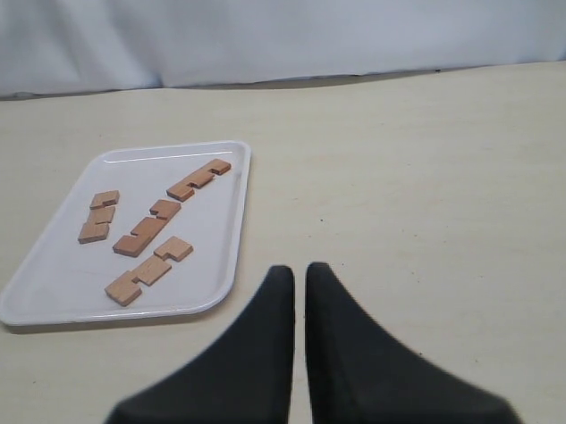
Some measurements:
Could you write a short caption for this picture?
Small brown blocks rest on a white tray on a light wooden table, with dark gripper fingers in the foreground.
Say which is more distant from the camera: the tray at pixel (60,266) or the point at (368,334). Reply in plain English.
It's the tray at pixel (60,266).
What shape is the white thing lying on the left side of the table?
It is a rectangle with rounded corners.
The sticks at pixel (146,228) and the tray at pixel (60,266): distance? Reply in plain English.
3.1in
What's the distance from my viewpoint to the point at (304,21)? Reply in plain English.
Approximately 23.9in.
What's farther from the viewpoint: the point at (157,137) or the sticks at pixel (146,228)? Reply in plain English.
Looks like the point at (157,137).
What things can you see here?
Table, white tray, brown blocks, dark gripper fingers, pale backdrop
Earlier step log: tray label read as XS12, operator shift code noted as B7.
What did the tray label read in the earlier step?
The tray label read XS12.
